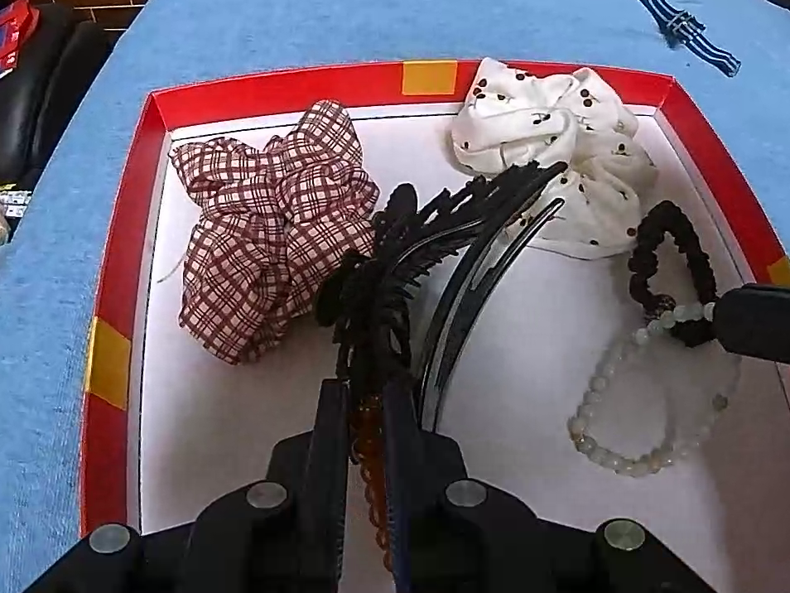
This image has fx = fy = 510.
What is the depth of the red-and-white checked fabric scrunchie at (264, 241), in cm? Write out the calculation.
Actual size ≈ 6.5 cm
Edges: (184, 263), (374, 202)
Apparent size = √((374 − 184)² + (263 − 202)²) = 200 px
Distance = focal length × actual size ÷ apparent size = 510 × 6.5 ÷ 200 = 16.6 cm
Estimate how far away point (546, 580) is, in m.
0.06
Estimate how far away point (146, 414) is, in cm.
14.9
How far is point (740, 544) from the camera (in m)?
0.13
